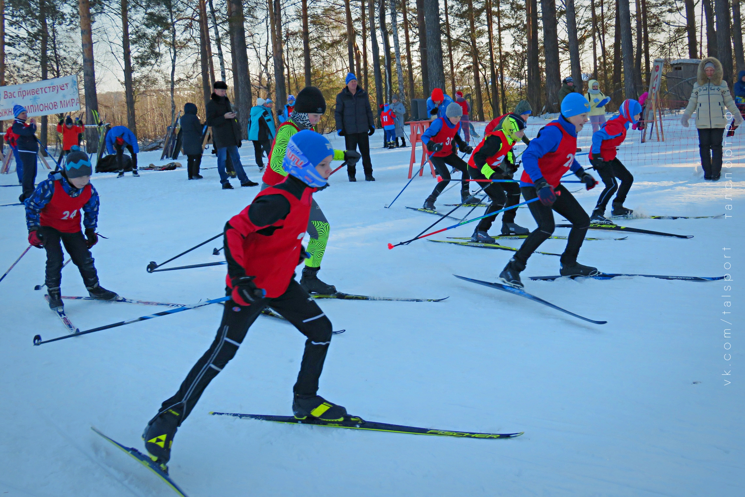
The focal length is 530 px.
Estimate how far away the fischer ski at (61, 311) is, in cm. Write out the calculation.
Opposite edges: (48, 294), (71, 333)
True span ≈ 35.3 cm
Apparent span = sqrt((71 - 48)^2 + (333 - 294)^2) = 45 px
Depth = focal length * true span / apparent span = 530 * 35.3 / 45 = 415.8 cm
